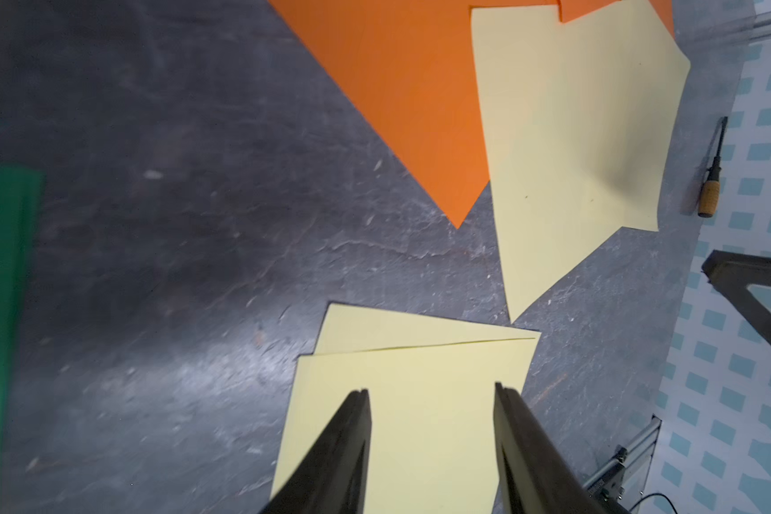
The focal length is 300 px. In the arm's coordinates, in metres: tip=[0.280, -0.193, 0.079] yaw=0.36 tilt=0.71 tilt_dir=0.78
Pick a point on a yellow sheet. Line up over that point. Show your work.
Yellow sheet: at (582, 83)
Spot straight below the gripper: (345, 329)
Error right in the picture: about 0.195 m
Error up in the picture: about 0.134 m
Picture right, in the arm's axes = (cos(yaw), sin(yaw)) = (cos(0.36), sin(0.36)) = (0.936, 0.352)
Picture up, in the arm's axes = (-sin(yaw), cos(yaw)) = (-0.352, 0.936)
Move = error right * picture right + error up * picture up = 0.195 * (0.936, 0.352) + 0.134 * (-0.352, 0.936) = (0.135, 0.194) m
Goal = tip + move = (0.280, -0.193) + (0.135, 0.194) = (0.415, 0.001) m
Distance to move = sqrt(0.135^2 + 0.194^2) = 0.236 m
Lined up already (within 0.02 m)? 0.236 >= 0.02, so no
